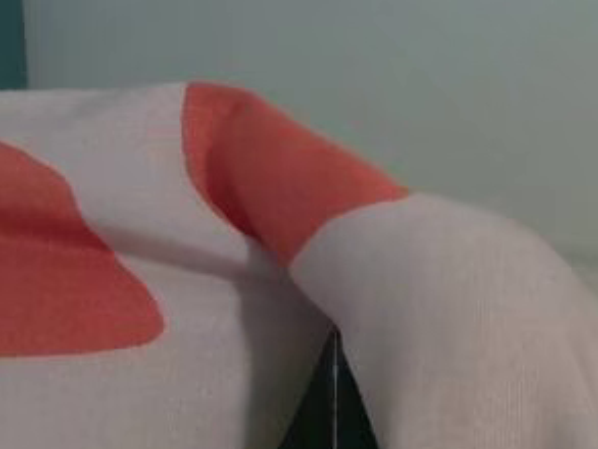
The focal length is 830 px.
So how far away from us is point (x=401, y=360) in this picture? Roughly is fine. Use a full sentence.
Point (x=401, y=360) sits 8 cm from the camera.
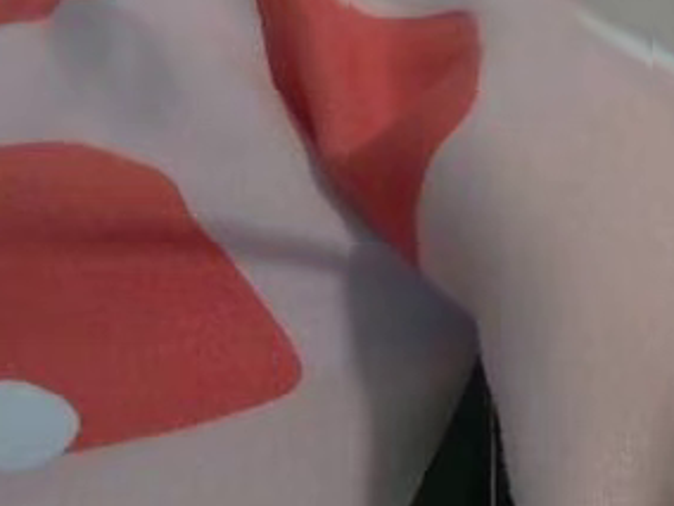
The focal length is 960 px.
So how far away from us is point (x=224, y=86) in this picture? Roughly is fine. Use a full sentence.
Point (x=224, y=86) sits 12 cm from the camera.
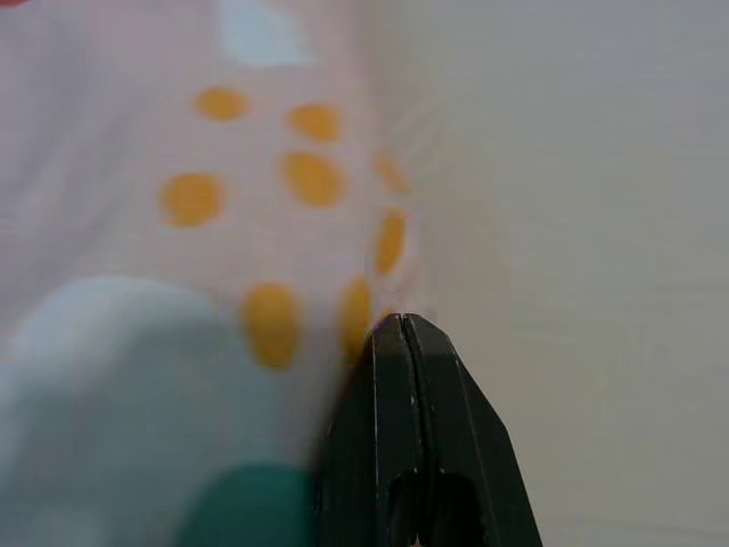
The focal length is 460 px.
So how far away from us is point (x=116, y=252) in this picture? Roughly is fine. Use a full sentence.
Point (x=116, y=252) sits 9 cm from the camera.
